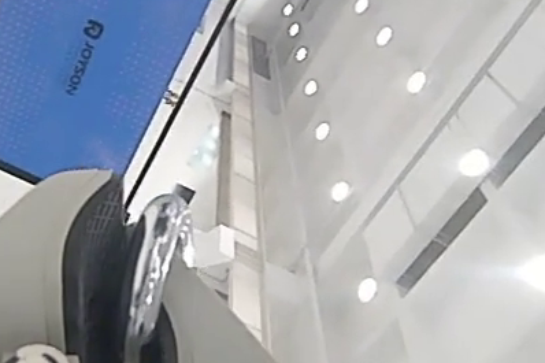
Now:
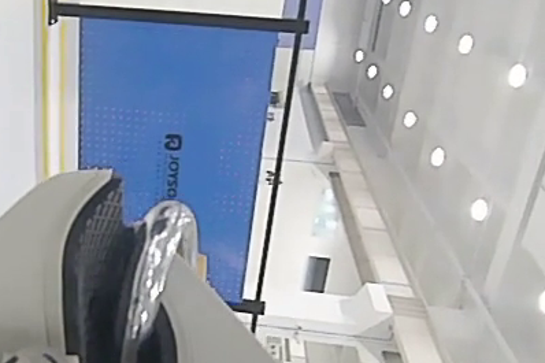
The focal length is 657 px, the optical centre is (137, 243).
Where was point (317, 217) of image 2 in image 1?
[197, 149]
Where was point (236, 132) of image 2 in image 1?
[156, 42]
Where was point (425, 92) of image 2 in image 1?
[332, 67]
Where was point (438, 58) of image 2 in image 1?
[355, 39]
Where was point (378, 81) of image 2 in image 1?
[296, 41]
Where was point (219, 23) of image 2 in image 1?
out of view
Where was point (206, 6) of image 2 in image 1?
out of view
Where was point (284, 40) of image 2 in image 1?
out of view
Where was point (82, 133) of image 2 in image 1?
out of view
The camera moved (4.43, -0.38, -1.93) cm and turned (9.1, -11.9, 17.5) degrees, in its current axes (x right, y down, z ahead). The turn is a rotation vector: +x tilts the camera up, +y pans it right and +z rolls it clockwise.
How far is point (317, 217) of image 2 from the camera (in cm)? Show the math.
Same point in image 1: (197, 149)
Lens distortion: small
Corrected for the turn = (197, 149) rotated by (-9.1, 11.9, -17.5) degrees = (319, 216)
Shift in x = 319 - 317 = 2 px, too small to triangulate
Estimated depth ~ 1082.7 cm
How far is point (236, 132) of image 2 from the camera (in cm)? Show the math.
Same point in image 1: (156, 42)
Lens distortion: small
Corrected for the turn = (156, 42) rotated by (-9.1, 11.9, -17.5) degrees = (245, 131)
Shift in x = 245 - 236 = 9 px, too small to triangulate
Estimated depth ~ 323.1 cm
